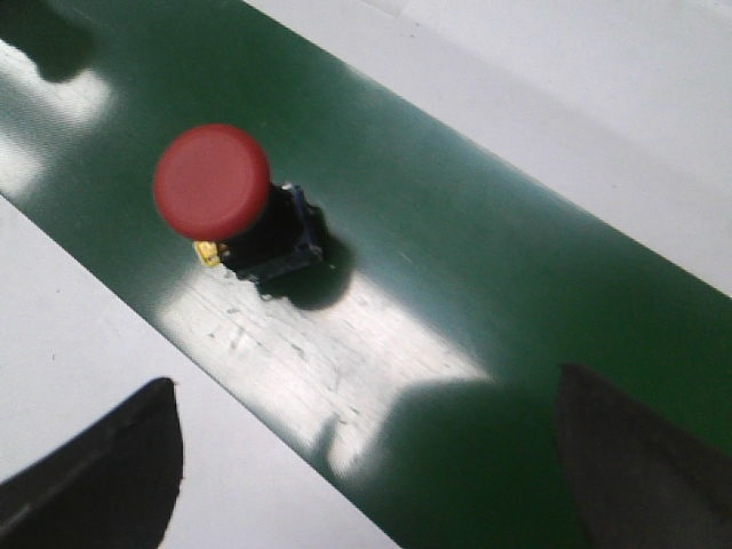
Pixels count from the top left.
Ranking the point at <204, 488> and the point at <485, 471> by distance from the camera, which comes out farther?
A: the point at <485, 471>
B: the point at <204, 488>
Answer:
B
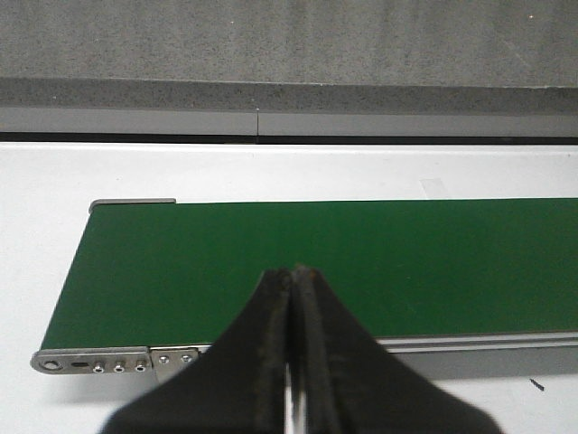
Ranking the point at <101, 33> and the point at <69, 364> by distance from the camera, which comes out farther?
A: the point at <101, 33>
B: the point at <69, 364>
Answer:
A
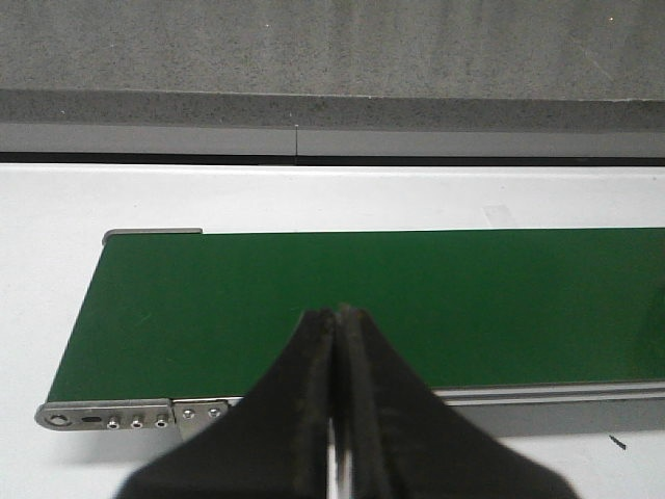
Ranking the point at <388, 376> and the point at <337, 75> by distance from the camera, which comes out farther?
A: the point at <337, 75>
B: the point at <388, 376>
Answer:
A
